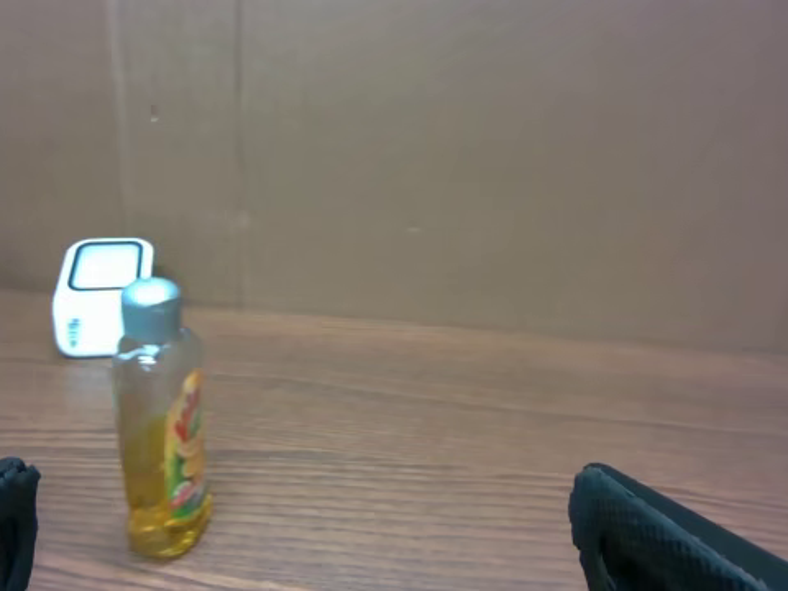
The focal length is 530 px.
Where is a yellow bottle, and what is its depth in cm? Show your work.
Location: (160, 355)
Endpoints: (117, 420), (201, 415)
Size in the image = √((201 − 117)² + (420 − 415)²) = 84 px
Physical size ≈ 4.5 cm
Depth = focal length × physical size ÷ size in the image = 530 × 4.5 ÷ 84 = 28.4 cm
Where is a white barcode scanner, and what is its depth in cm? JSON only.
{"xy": [104, 261], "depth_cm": 56.3}
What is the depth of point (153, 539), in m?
0.312
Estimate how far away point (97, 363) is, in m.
0.523
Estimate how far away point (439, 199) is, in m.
0.579
